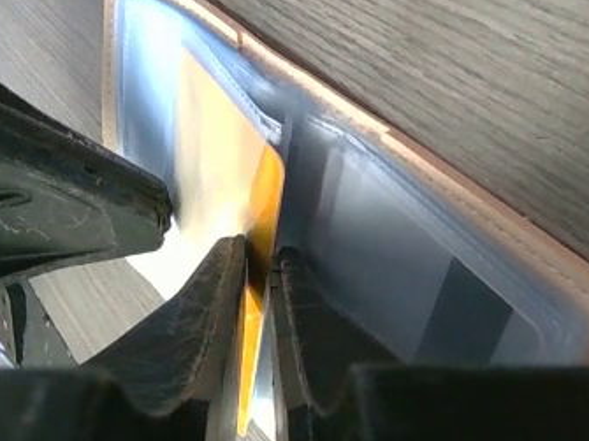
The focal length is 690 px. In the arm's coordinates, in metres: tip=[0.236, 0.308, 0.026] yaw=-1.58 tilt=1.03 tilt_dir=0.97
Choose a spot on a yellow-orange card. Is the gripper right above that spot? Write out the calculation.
Yellow-orange card: at (231, 166)
Where the gripper would land: (259, 254)
Offset right in the picture ≈ -0.016 m
Offset up in the picture ≈ 0.015 m
Picture right, in the arm's axes = (cos(yaw), sin(yaw)) = (cos(-1.58), sin(-1.58)) = (-0.009, -1.000)
Picture up, in the arm's axes = (-sin(yaw), cos(yaw)) = (1.000, -0.009)
Move = offset right × picture right + offset up × picture up = -0.016 × (-0.009, -1.000) + 0.015 × (1.000, -0.009) = (0.015, 0.016) m
Goal = tip + move = (0.236, 0.308) + (0.015, 0.016) = (0.251, 0.324) m
Distance to move = √(0.015² + 0.016²) = 0.022 m
Lined up (within 0.02 m)? 0.022 ≥ 0.02, so no
